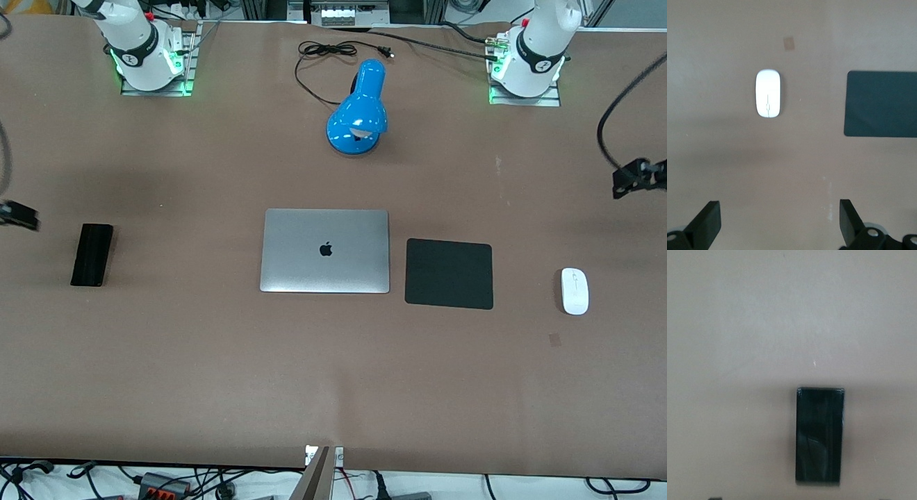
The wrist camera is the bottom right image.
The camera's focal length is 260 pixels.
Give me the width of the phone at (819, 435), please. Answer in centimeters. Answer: 7.0 cm
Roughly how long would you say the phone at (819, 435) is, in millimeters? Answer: 153 mm
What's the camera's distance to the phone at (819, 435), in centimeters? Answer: 39.9 cm
